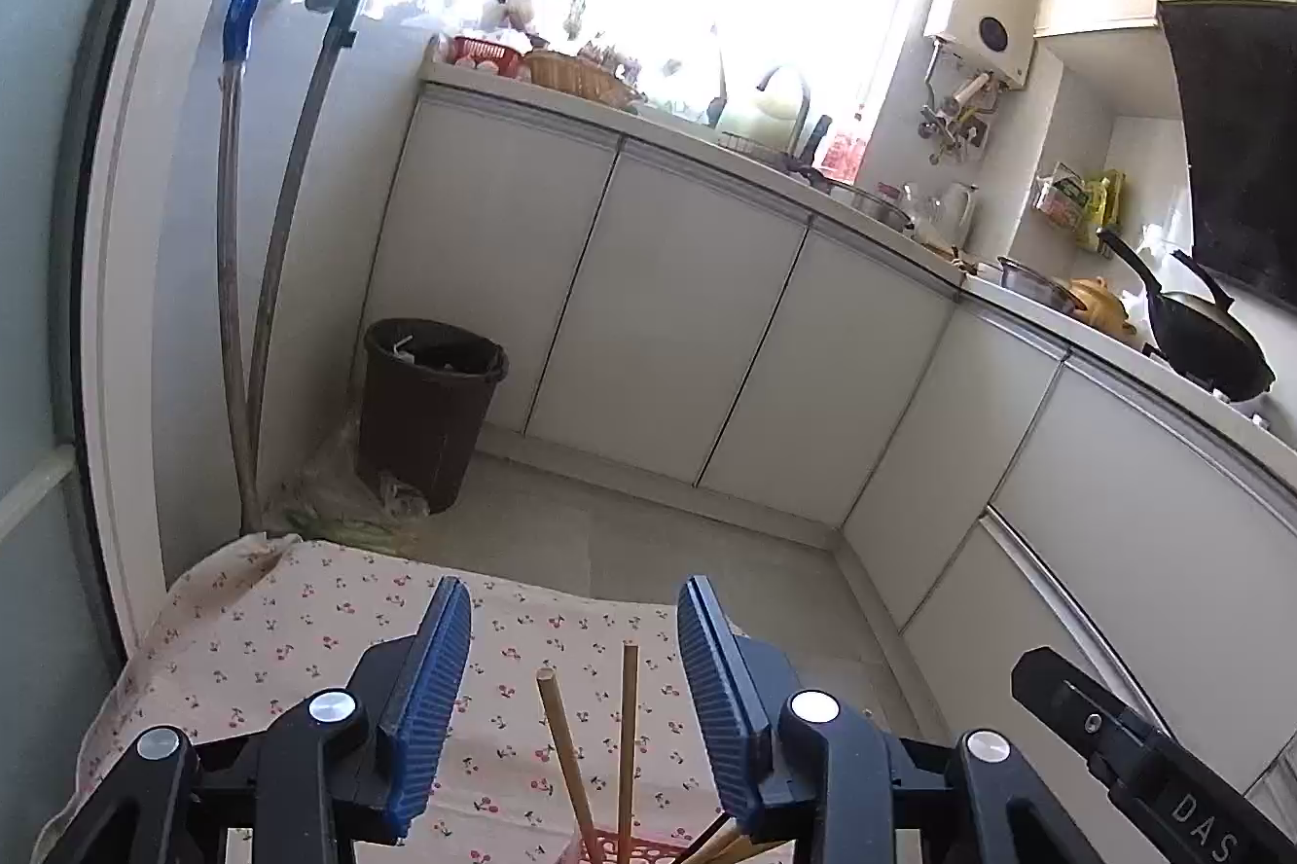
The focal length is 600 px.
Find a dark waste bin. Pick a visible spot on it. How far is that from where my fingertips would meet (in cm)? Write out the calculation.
Where the fingertips would meet: pixel (577, 603), depth ≈ 13.1 cm
Dark waste bin: pixel (434, 376), depth ≈ 91.5 cm
Forward = object depth - fingertip depth = 91.5 - 13.1 = 78.4 cm
Right of the fingertips ≈ -22.4 cm
Down from the fingertips ≈ -14.5 cm
Straight-line distance = √(forward² + right² + down²) = √(78.4² + (-22.4)² + (-14.5)²) = 82.8 cm
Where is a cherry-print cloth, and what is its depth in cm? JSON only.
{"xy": [272, 621], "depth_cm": 44.7}
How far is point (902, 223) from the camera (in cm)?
120.6
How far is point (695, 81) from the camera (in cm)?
144.8
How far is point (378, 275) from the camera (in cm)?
112.9
